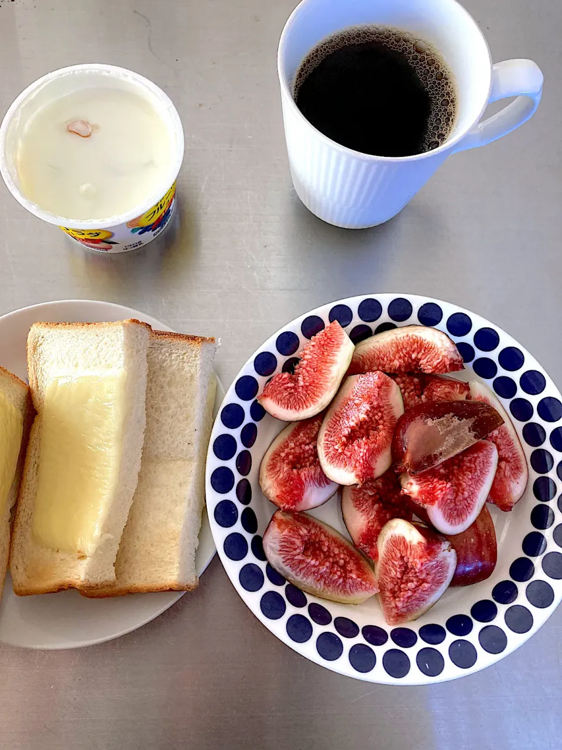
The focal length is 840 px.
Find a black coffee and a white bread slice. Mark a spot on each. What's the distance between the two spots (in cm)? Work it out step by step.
Black coffee: at (377, 92), depth ≈ 34.0 cm
White bread slice: at (79, 361), depth ≈ 36.1 cm
Gap across the image ≈ 16.6 cm
Depth gap = 36.1 - 34.0 = 2.1 cm
Distance = √(gap across the image² + depth gap²) = √(16.6² + 2.1²) = 16.7 cm
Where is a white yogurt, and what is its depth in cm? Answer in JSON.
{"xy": [93, 155], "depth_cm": 36.5}
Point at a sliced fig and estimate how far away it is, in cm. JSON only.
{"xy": [506, 454], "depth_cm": 35.3}
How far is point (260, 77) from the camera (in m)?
0.422
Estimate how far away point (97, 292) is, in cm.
40.5
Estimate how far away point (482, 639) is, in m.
0.336
